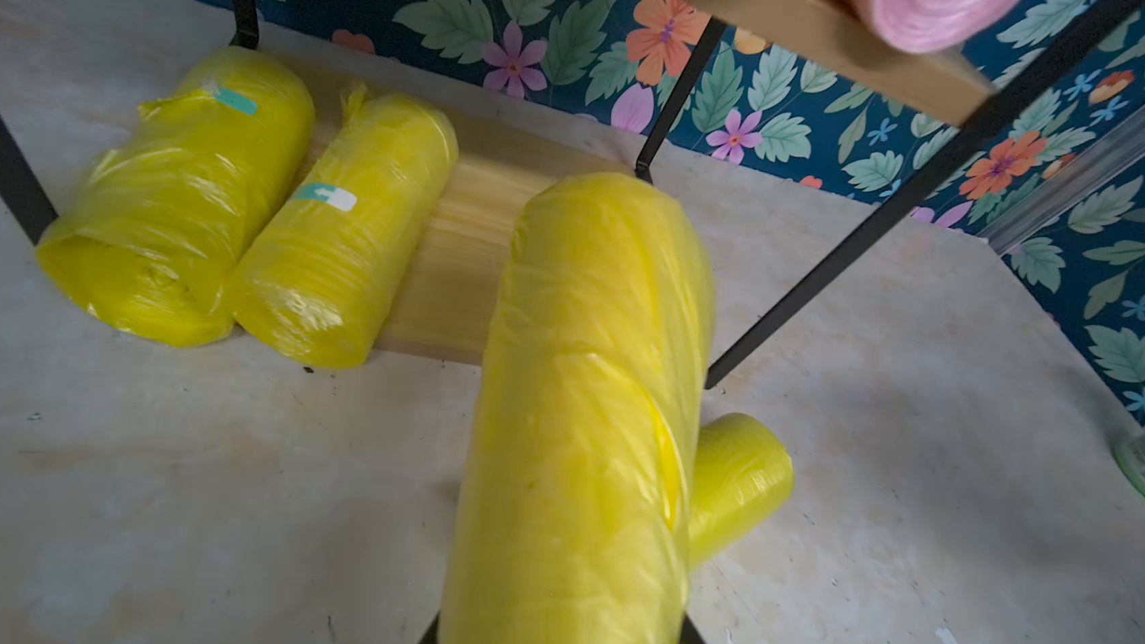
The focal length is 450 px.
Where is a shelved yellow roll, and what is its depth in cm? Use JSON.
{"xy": [318, 274], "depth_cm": 16.8}
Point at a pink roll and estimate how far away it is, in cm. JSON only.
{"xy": [924, 0], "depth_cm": 11.2}
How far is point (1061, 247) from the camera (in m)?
0.62
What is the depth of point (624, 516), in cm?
7.0
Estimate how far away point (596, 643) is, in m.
0.06
